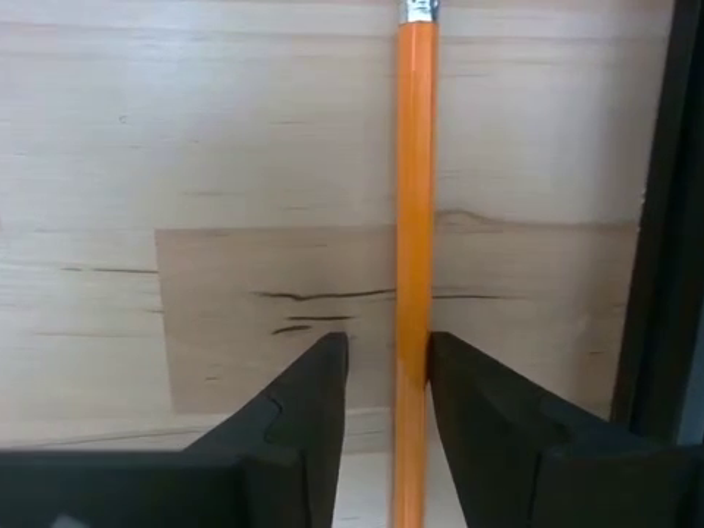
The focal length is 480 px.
[request] Range to the surface at (43, 297)?
[reply] 0.095 m.
[request] Please verify whether the lens is less than 0.15 m from the surface at (239, 191). (Y/N)
[reply] Y.
[request] Quick one: depth of the surface at (326, 43)?
[reply] 0.088 m.
